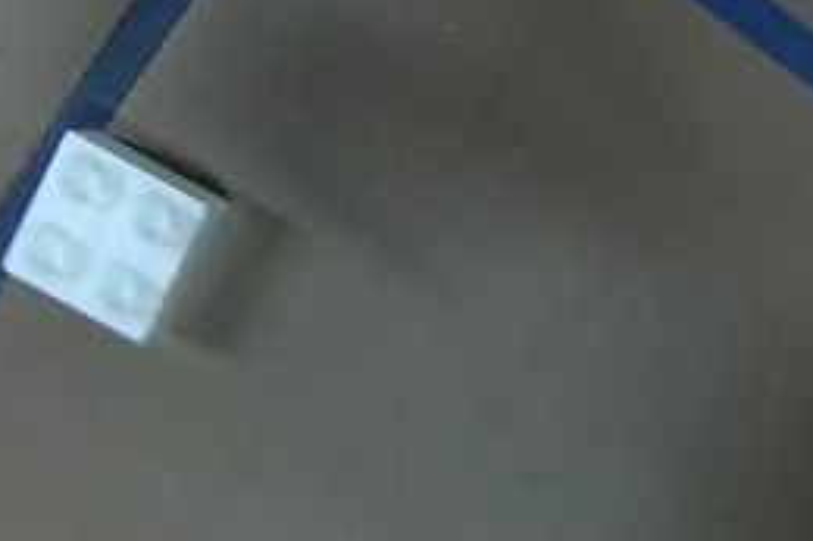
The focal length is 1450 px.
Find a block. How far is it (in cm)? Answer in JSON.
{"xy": [111, 226], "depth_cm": 29.8}
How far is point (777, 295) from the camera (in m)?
0.316
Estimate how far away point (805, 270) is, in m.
0.316
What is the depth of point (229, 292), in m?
0.318
